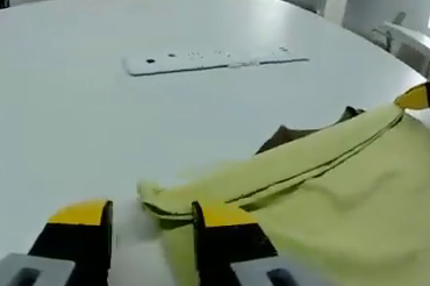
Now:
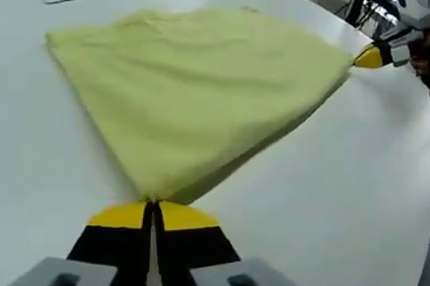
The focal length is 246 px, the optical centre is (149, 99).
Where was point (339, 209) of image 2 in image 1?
out of view
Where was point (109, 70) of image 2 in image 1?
hidden
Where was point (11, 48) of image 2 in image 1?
[73, 158]
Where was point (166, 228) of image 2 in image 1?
on the gripper
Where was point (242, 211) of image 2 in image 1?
out of view
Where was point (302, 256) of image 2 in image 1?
out of view
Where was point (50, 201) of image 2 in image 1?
out of view
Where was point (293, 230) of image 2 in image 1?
out of view
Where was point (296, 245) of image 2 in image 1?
out of view
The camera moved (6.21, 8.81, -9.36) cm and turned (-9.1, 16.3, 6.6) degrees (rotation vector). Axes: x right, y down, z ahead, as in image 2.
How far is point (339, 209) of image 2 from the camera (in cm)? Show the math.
In image 1: out of view, so can't triangulate
Estimated depth ≈ 12.2 cm
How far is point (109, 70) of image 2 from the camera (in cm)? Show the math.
In image 1: hidden, so can't triangulate
Estimated depth ≈ 21.1 cm
